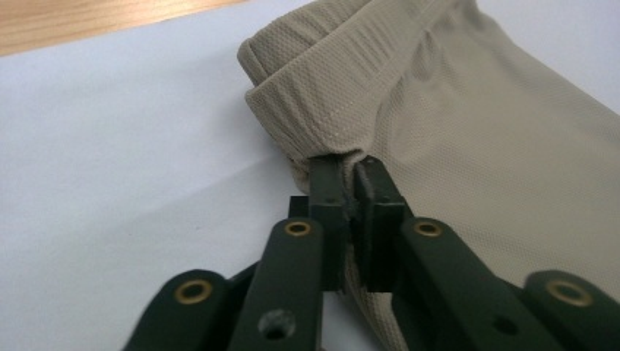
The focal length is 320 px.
[request] How much distance separates the camera from the garment at (468, 138)?
[reply] Its depth is about 133 mm.
[request] How much distance separates the camera from pixel (18, 32)?
[reply] Its depth is about 143 mm.
[request] How much distance separates the camera from pixel (601, 94)?
[reply] Its depth is about 173 mm.
[request] How much distance separates the camera from pixel (356, 97)?
[reply] Its depth is about 101 mm.
[request] How much distance separates the camera from pixel (101, 122)?
[reply] Its depth is about 111 mm.
[request] How much distance separates the camera from pixel (27, 19)?
[reply] Its depth is about 147 mm.
[request] How far is pixel (18, 32) from the garment at (468, 138)?
[reply] The distance is about 205 mm.
